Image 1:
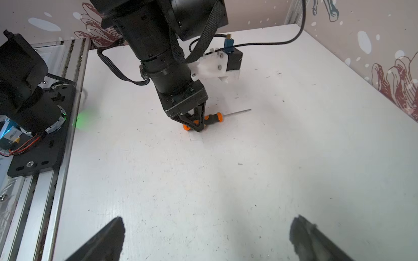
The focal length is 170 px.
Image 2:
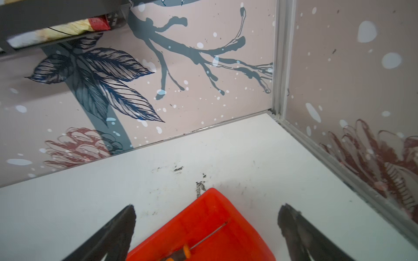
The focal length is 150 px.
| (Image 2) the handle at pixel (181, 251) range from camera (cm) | 23.0 |
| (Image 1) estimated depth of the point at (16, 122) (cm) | 28.3 |
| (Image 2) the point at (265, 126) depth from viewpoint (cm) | 47.7 |
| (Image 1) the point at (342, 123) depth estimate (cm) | 36.6 |
